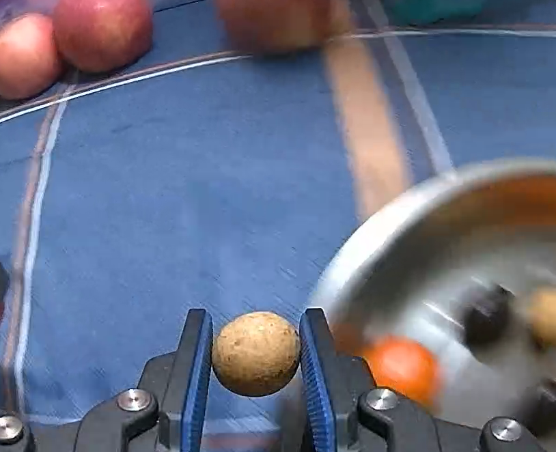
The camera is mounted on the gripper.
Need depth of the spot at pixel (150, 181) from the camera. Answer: approx. 22.7 cm
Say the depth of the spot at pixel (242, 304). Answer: approx. 18.9 cm
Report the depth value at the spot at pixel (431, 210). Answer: approx. 16.7 cm
